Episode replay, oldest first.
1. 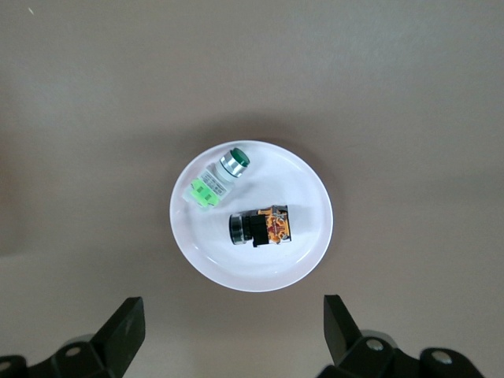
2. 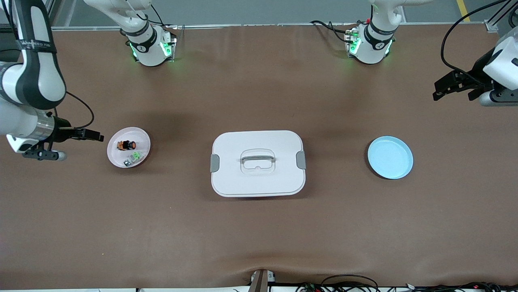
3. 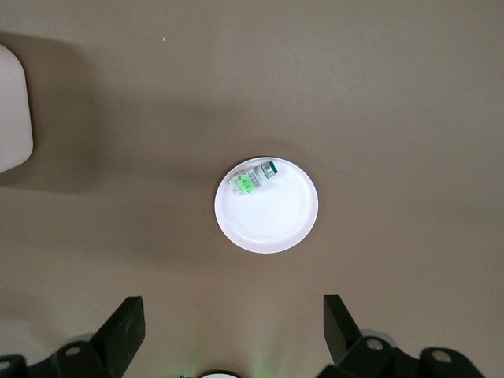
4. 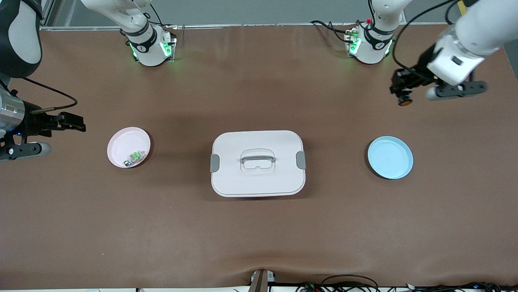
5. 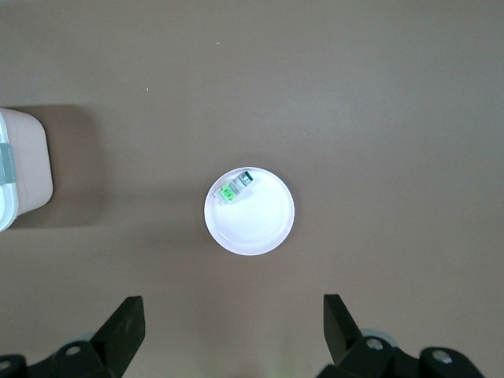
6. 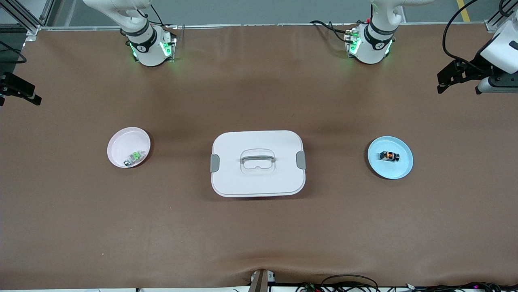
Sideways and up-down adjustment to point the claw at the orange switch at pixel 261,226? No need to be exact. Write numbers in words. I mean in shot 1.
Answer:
right two centimetres, then up zero centimetres
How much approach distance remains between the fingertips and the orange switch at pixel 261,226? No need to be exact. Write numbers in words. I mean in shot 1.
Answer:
seventeen centimetres
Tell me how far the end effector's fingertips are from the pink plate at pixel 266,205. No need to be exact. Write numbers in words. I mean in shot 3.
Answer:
forty centimetres
